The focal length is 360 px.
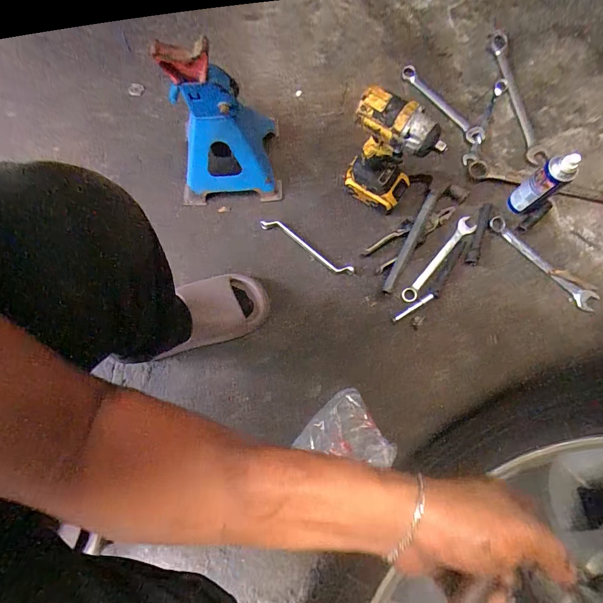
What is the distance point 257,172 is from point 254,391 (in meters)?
0.42

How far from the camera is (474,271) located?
0.71m

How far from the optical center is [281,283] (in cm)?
70.8

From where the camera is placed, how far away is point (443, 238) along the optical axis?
28.89 inches

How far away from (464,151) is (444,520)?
76.3 centimetres

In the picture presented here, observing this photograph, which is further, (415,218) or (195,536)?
(415,218)

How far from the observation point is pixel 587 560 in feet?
1.04

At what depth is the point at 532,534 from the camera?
212 millimetres

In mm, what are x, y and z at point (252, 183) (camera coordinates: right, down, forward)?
(-98, -234, 722)

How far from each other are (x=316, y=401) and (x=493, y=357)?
337mm

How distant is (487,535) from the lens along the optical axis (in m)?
0.21

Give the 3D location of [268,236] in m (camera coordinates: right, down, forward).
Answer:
(-0.068, -0.134, 0.751)

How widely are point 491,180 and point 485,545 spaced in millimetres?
727

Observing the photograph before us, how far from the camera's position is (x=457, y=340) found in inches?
26.83

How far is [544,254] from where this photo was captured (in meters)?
0.73

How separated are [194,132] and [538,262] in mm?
708

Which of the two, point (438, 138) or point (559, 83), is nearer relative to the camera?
point (438, 138)

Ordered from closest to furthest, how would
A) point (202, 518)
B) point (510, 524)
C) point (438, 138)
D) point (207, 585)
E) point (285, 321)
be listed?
point (510, 524)
point (202, 518)
point (207, 585)
point (438, 138)
point (285, 321)

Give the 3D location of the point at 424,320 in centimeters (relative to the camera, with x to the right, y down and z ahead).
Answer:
(23.3, 3.5, 69.1)

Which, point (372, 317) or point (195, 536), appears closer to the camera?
point (195, 536)

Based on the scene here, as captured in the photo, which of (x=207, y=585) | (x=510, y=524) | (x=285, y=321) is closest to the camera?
(x=510, y=524)

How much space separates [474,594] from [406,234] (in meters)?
0.59

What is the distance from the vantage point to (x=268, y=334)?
690 millimetres
